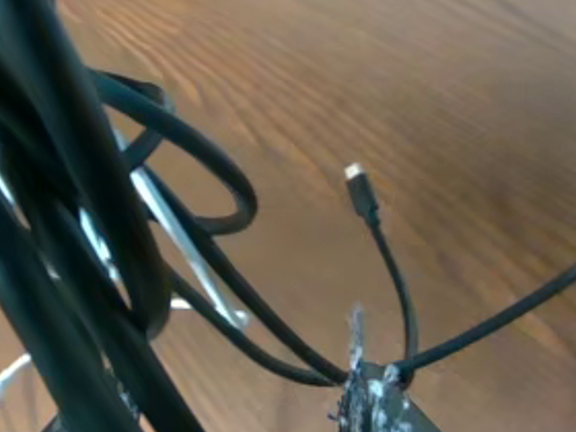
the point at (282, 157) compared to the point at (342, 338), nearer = point at (342, 338)
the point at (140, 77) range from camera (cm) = 60.6
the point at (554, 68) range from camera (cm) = 49.7
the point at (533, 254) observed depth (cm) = 41.6
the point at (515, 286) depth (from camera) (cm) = 40.6
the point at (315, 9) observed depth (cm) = 60.1
